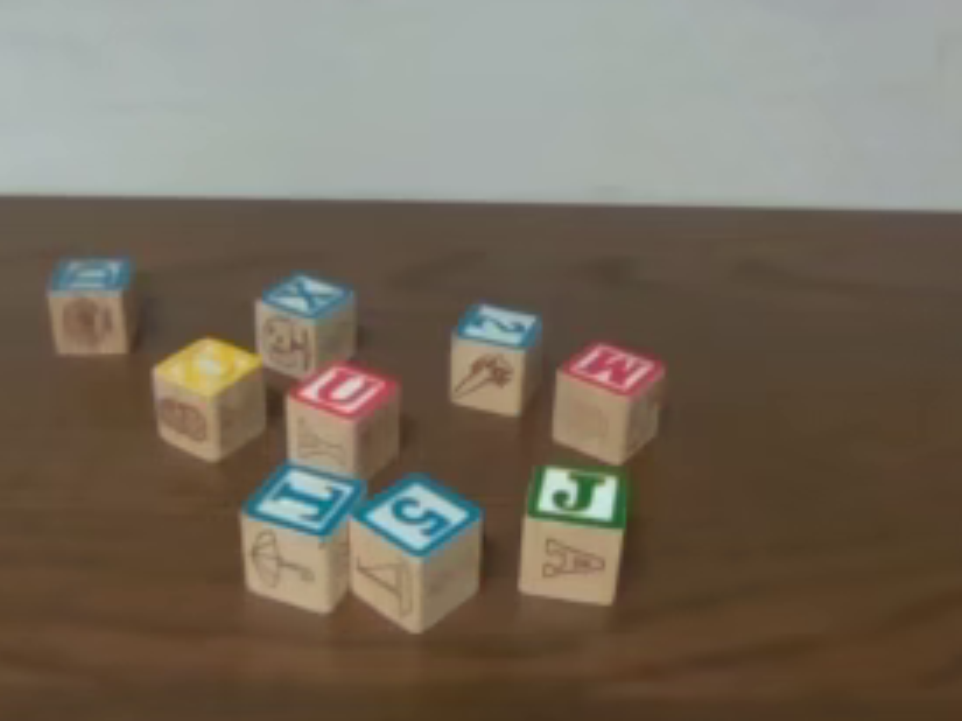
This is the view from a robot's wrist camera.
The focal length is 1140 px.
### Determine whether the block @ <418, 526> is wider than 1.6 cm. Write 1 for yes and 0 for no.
1

